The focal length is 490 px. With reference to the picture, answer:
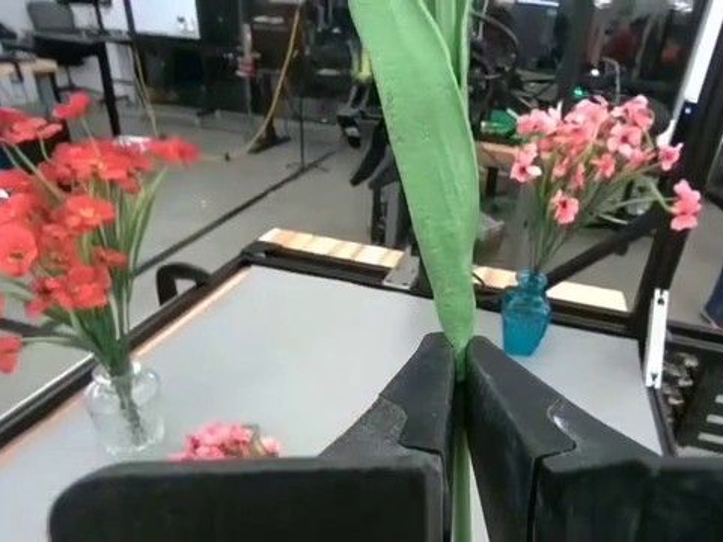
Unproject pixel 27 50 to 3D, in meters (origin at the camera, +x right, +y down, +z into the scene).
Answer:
(-2.309, -1.539, 3.653)

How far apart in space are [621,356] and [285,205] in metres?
3.135

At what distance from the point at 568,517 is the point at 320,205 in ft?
12.042

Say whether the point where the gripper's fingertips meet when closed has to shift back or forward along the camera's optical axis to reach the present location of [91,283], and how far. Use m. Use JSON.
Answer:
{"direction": "forward", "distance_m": 0.274}

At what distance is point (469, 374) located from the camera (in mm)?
88

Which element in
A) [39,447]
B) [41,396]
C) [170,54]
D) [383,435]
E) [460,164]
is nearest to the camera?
[383,435]

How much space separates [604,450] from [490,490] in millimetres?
27

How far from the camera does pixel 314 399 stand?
0.641 metres

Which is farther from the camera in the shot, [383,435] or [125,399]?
[125,399]

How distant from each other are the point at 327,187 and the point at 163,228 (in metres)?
1.298

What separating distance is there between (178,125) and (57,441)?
5.308 metres

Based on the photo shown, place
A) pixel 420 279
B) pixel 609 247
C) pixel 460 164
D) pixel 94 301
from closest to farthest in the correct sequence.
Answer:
pixel 460 164 → pixel 94 301 → pixel 609 247 → pixel 420 279

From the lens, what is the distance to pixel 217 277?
0.901 m

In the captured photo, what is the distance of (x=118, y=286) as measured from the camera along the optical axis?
20.42 inches

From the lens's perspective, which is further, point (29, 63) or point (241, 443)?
point (29, 63)

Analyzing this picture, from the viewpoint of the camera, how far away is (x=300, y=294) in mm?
875

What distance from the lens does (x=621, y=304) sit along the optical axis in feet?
2.839

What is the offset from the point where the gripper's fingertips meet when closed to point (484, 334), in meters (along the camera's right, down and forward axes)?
(0.177, 0.083, 0.664)

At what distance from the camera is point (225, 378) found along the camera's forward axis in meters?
0.679

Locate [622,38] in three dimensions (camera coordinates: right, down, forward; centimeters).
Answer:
(203.0, -181.3, 358.7)

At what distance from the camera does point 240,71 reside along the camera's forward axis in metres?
4.852

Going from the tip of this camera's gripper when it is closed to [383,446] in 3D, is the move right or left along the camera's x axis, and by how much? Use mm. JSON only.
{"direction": "left", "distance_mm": 19}

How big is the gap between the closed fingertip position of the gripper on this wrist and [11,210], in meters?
0.414

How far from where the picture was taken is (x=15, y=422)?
593mm

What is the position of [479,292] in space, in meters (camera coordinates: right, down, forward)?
(0.217, 0.040, 0.876)

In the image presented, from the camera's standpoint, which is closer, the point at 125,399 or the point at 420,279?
the point at 125,399

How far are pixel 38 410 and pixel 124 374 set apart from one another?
165mm
